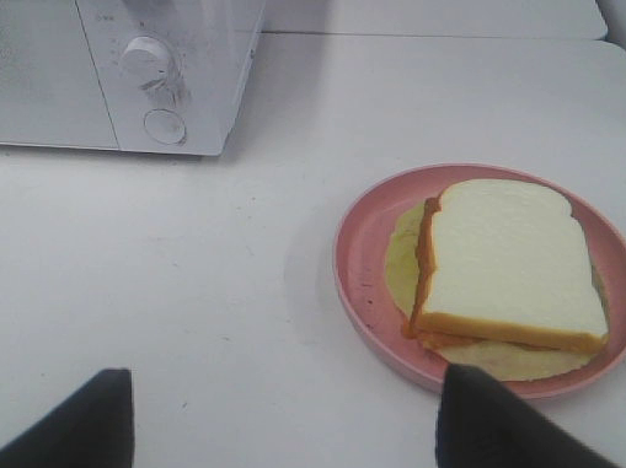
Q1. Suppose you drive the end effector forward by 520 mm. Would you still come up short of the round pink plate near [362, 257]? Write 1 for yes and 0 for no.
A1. 0

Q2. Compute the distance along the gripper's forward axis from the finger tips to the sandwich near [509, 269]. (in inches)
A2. roughly 10.3 in

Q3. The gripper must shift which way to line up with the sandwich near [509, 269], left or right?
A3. right

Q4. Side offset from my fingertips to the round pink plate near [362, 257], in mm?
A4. right by 65 mm

